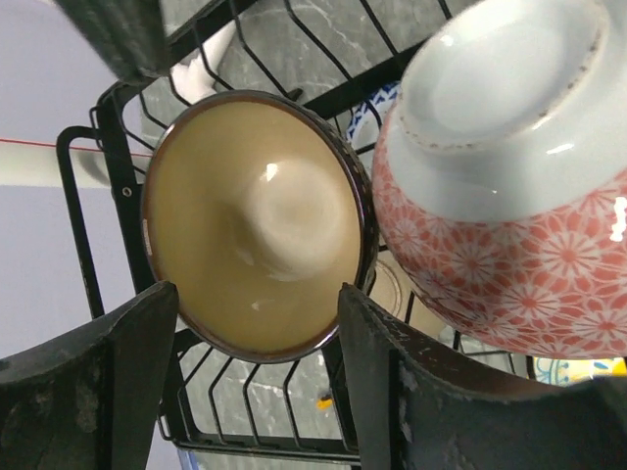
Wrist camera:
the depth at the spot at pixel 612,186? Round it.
About 9 centimeters.
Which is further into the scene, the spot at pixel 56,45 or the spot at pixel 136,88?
The spot at pixel 56,45.
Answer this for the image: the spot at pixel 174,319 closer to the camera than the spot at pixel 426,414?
No.
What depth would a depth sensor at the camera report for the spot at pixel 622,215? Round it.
About 9 centimeters.
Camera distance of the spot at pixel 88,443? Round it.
About 7 centimeters.
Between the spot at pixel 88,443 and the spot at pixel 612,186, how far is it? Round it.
About 11 centimeters.
